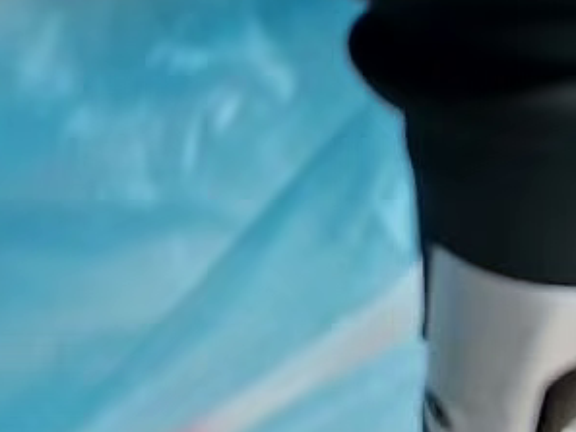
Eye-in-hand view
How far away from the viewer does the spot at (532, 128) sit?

Approx. 2.0 in.

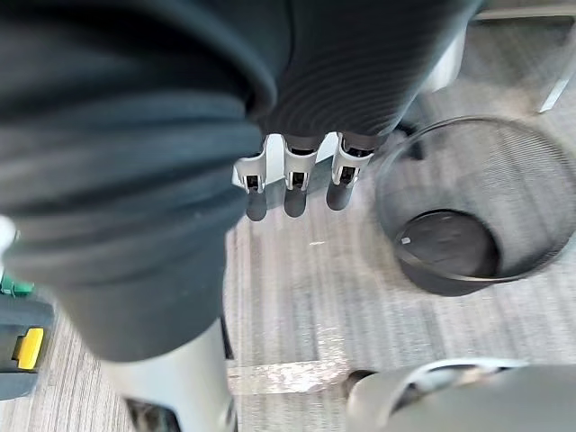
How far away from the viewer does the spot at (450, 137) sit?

Approx. 22.8 in.

